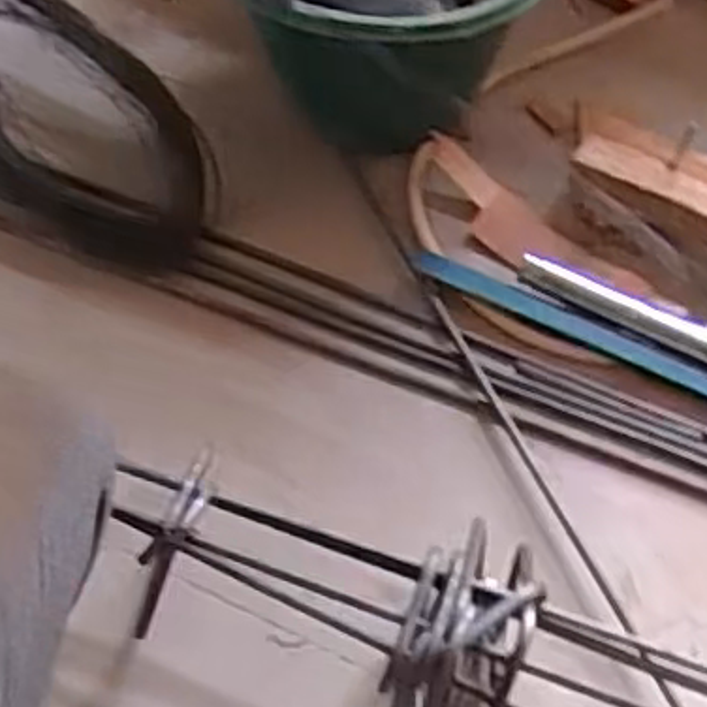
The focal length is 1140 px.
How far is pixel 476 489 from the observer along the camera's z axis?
2.616 feet

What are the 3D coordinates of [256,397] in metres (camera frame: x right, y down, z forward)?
(-0.070, 0.032, 0.829)

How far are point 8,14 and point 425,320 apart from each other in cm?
40.1

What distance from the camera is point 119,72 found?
0.87 meters

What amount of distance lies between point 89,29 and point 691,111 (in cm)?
51.3

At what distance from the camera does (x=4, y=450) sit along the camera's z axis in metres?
0.52

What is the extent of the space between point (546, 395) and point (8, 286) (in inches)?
15.84

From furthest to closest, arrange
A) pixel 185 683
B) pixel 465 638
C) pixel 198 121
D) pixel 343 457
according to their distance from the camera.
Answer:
pixel 198 121 > pixel 343 457 > pixel 185 683 > pixel 465 638

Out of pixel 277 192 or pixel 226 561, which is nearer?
pixel 226 561

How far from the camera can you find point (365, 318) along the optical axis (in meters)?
0.85

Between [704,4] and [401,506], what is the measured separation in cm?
54.7

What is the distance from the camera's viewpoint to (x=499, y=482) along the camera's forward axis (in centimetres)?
79.8

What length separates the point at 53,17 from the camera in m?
0.88

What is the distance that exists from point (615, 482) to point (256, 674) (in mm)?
283

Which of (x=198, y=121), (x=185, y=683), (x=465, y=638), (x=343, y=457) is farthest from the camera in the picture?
(x=198, y=121)

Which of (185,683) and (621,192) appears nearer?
(185,683)

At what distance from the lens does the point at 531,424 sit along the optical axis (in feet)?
2.71

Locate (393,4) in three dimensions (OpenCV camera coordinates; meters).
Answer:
(0.028, -0.241, 0.793)

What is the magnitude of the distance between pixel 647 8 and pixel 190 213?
0.45m

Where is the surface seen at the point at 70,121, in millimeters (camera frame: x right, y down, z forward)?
(-218, -179, 894)

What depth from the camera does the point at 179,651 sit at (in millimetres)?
739

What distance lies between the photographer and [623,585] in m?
0.77
